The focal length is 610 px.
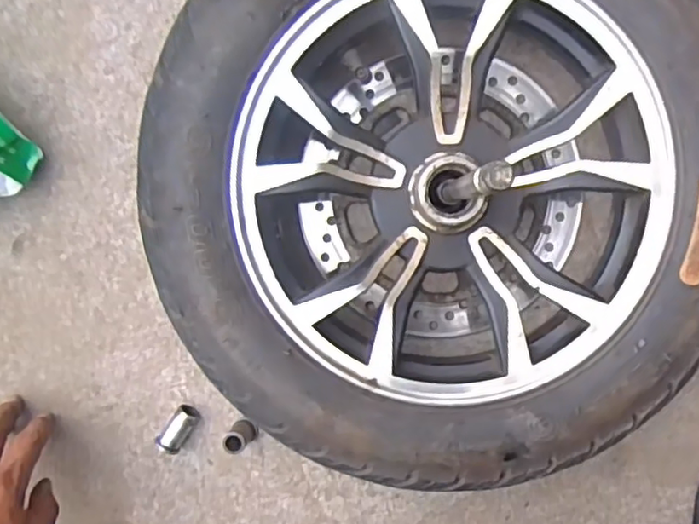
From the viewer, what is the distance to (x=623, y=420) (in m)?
0.375

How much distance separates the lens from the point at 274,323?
0.388m

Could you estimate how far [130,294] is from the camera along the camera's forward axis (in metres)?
0.499

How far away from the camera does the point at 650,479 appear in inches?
18.48

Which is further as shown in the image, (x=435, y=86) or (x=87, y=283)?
(x=87, y=283)

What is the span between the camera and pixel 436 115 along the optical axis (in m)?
0.394

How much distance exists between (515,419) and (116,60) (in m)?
0.395

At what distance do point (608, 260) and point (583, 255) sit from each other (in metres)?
0.069

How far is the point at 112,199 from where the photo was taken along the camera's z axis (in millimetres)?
494

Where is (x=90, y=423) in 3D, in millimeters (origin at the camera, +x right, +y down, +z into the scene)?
(-216, 137, 517)

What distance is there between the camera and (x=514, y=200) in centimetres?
39.8

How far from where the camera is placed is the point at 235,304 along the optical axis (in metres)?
0.388

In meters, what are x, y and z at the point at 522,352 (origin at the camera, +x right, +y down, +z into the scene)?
(0.112, 0.059, 0.383)

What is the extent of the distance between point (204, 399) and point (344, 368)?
16.9 cm

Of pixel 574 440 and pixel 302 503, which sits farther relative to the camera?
pixel 302 503

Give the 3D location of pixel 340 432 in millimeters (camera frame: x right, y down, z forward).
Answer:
(-5, 110, 384)

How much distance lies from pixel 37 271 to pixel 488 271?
1.181 ft

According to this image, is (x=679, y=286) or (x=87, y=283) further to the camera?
(x=87, y=283)

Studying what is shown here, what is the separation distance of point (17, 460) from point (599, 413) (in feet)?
1.333

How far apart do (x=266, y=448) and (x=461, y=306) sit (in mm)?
198

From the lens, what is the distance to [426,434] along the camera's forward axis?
38.0 cm
